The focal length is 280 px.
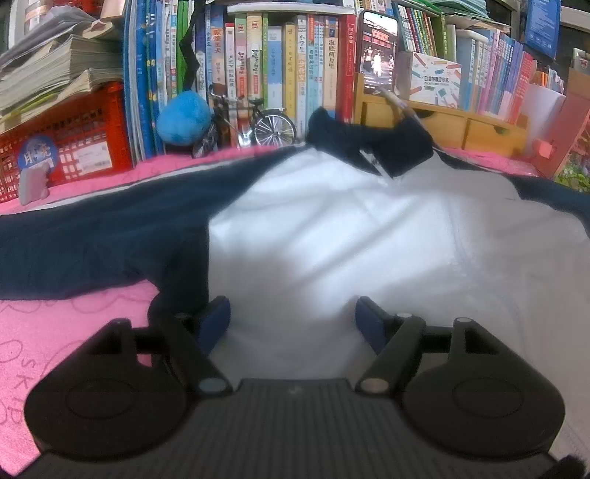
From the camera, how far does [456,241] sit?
8.18 inches

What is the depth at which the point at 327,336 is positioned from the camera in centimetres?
14.0

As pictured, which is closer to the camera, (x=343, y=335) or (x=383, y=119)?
(x=343, y=335)

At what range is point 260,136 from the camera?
388 millimetres

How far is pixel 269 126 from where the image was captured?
39.2 cm

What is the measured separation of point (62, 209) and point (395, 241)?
0.369 m

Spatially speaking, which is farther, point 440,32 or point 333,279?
point 440,32

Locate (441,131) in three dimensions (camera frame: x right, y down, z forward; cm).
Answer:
(28.2, -20.2, 44.2)

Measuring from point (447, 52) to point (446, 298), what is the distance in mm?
530

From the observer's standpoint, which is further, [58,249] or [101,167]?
[101,167]

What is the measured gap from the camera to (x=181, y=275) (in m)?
0.159

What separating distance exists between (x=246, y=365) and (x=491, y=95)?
26.83 inches

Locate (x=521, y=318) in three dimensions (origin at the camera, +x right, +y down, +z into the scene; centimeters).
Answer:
(16.1, 5.8, 13.8)

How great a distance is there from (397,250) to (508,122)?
59.8 cm

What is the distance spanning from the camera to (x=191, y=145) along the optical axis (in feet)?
1.192

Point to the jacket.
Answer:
(331, 228)

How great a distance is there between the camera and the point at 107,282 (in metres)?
0.160

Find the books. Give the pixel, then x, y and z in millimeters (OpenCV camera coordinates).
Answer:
(280, 66), at (-22, -279, 386)

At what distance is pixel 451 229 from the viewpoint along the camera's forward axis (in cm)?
22.1
